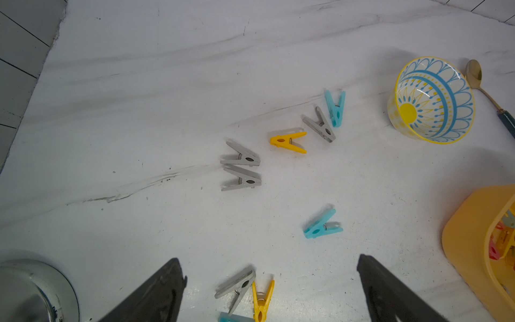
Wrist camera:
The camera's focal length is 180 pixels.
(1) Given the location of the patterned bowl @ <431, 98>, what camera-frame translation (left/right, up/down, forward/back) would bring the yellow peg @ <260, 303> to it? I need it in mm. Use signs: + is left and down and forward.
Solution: -275, -268, 57
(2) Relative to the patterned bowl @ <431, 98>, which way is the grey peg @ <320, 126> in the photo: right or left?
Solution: left
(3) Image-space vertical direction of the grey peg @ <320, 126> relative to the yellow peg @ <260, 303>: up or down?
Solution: up
